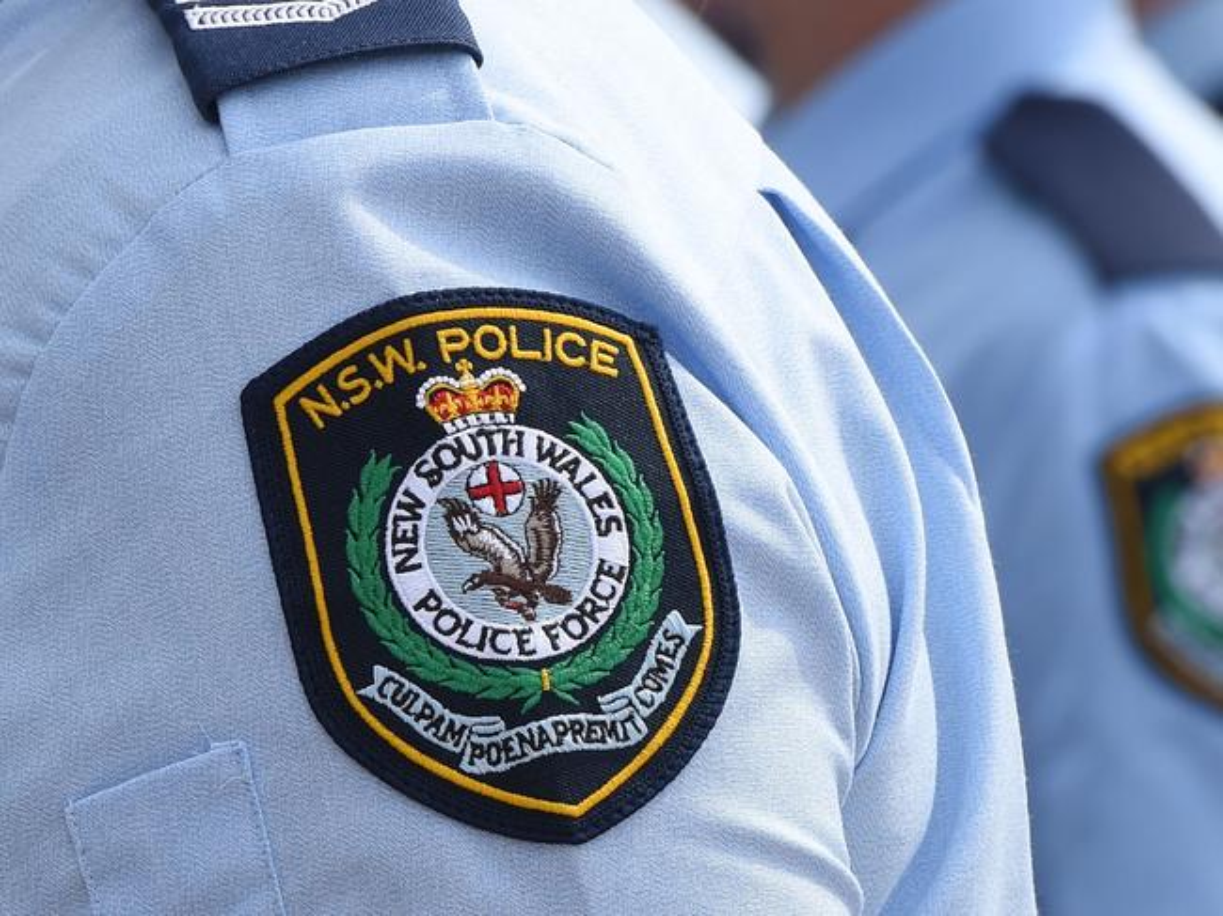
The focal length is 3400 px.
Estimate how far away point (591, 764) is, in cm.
66.0
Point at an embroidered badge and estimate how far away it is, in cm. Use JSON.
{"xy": [499, 557], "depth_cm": 65.3}
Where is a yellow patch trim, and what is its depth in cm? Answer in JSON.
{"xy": [318, 576], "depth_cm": 64.7}
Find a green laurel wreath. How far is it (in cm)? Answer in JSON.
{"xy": [492, 674], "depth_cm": 65.3}
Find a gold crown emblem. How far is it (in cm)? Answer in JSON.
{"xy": [471, 397], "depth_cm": 65.7}
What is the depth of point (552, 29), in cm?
74.2
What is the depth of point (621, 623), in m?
0.661
